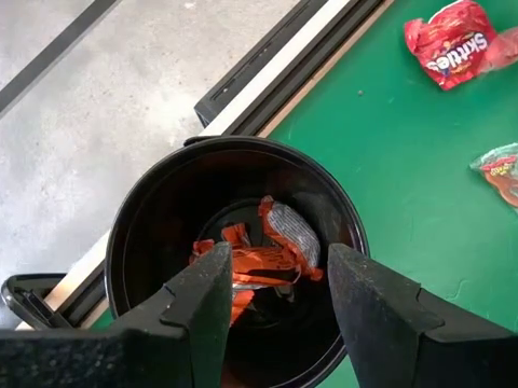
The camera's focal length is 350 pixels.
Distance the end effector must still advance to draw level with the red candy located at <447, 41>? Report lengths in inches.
9.3 inches.
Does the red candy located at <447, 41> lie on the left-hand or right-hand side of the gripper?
Right.
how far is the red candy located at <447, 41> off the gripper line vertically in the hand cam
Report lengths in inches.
Up by 3.2 inches.
